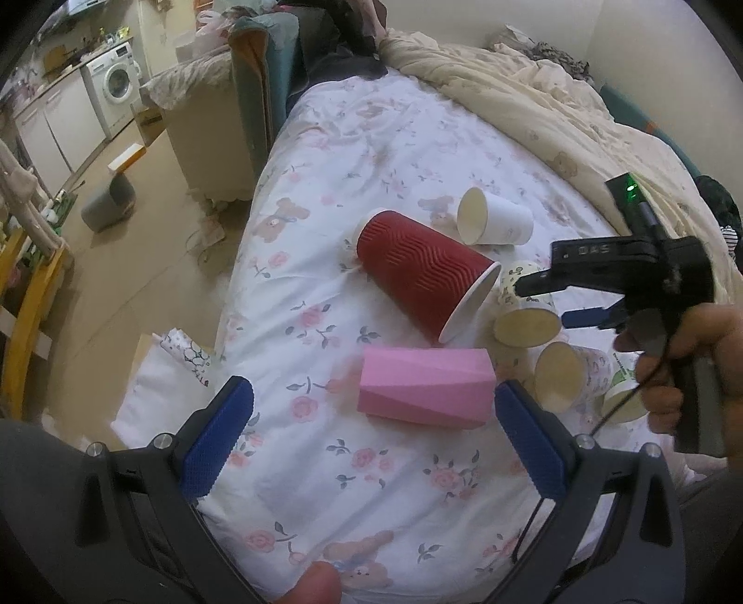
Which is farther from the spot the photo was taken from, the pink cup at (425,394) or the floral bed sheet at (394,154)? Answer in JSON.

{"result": "floral bed sheet"}

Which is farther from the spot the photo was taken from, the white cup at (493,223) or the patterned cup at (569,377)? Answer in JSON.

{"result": "white cup"}

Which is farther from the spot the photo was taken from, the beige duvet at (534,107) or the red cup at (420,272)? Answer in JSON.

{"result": "beige duvet"}

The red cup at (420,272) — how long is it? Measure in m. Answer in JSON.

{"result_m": 0.135}

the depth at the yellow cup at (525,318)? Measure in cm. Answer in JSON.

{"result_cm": 24.0}

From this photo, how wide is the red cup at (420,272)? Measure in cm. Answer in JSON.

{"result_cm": 7.7}

